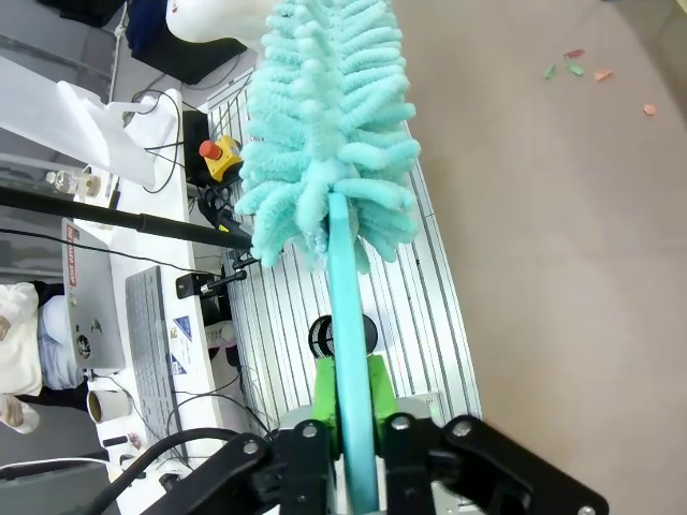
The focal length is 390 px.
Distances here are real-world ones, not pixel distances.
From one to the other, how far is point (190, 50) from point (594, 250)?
2112 millimetres

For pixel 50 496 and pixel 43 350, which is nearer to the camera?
pixel 43 350

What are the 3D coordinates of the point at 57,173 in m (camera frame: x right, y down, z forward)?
(-0.848, -0.274, 0.898)

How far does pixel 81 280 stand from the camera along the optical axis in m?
0.75

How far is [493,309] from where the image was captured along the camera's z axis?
45.0cm

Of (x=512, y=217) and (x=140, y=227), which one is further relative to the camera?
(x=512, y=217)

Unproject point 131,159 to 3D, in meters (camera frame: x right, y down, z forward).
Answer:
(-0.408, -0.204, 0.645)

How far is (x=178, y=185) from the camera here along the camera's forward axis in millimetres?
812

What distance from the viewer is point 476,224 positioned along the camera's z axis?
0.47 meters

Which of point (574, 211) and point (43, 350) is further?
point (43, 350)

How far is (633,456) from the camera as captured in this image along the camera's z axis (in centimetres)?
34.1

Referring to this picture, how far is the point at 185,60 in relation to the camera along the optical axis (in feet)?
5.97

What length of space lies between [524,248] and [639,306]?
6.54 inches

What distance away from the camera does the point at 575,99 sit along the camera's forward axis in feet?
1.35

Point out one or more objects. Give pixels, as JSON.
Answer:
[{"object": "flat teal handle", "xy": [346, 323]}]

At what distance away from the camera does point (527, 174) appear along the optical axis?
0.44 meters

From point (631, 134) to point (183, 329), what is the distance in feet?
2.77

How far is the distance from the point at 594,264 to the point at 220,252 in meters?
0.74
